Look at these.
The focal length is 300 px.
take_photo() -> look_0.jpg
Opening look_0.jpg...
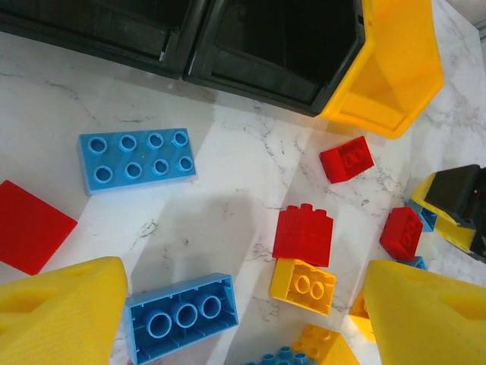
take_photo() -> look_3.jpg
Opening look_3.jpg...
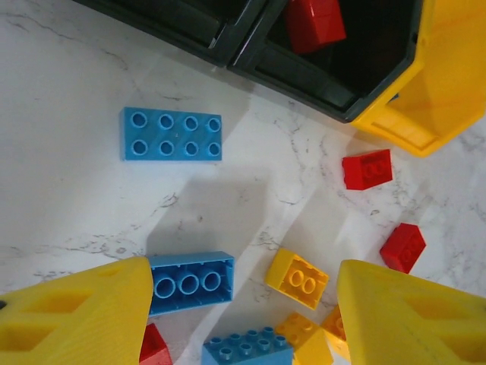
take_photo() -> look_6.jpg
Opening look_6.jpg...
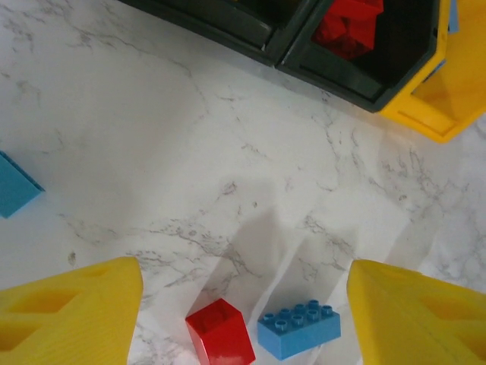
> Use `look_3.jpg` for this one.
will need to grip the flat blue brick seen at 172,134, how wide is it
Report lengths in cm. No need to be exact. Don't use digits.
Three centimetres
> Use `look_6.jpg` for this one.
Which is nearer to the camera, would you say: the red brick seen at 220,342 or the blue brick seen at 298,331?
The red brick
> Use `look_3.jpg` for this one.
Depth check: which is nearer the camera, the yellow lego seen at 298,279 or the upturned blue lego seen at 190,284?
The upturned blue lego
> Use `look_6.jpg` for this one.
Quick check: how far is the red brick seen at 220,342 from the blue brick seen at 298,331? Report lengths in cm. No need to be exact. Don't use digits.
Seven centimetres
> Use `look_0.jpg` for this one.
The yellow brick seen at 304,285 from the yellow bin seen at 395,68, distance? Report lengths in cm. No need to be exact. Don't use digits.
Twenty-five centimetres
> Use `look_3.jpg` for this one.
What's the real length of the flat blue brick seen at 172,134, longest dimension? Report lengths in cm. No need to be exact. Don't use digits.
Six centimetres
